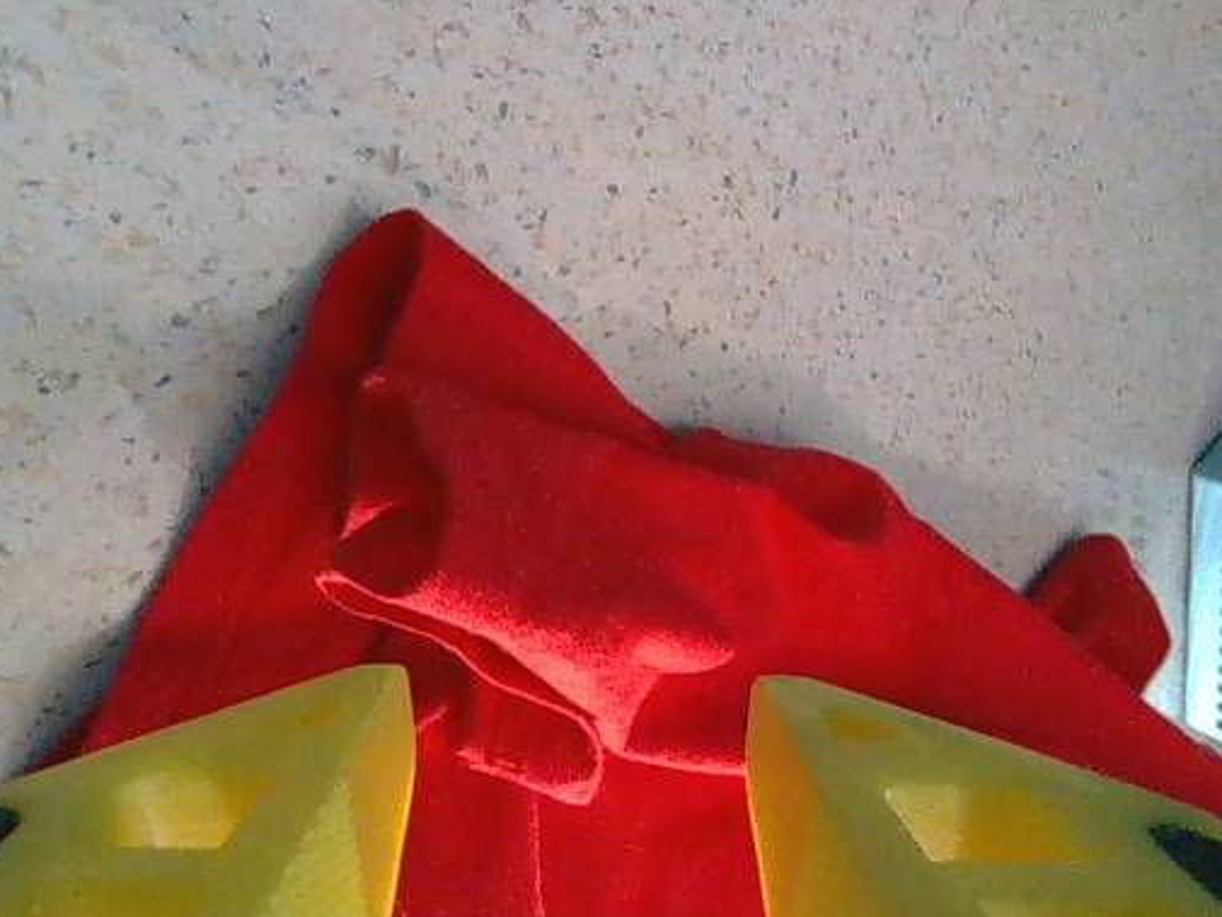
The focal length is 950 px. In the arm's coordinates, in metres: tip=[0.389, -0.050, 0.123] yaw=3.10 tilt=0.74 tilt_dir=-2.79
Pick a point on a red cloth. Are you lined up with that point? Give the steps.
Red cloth: at (451, 504)
Where the gripper would land if it went straight down: (202, 463)
Gap right in the picture ≈ 0.035 m
Gap up in the picture ≈ -0.008 m
Picture right, in the arm's axes = (cos(yaw), sin(yaw)) = (cos(3.10), sin(3.10)) = (-0.999, 0.042)
Picture up, in the arm's axes = (-sin(yaw), cos(yaw)) = (-0.042, -0.999)
Move = gap right * picture right + gap up * picture up = 0.035 * (-0.999, 0.042) + (-0.008) * (-0.042, -0.999) = (-0.035, 0.009) m
Goal = tip + move = (0.389, -0.050) + (-0.035, 0.009) = (0.354, -0.041) m
Distance to move = sqrt((-0.035)^2 + 0.009^2) = 0.036 m
Lined up (within 0.02 m)? 0.036 >= 0.02, so no
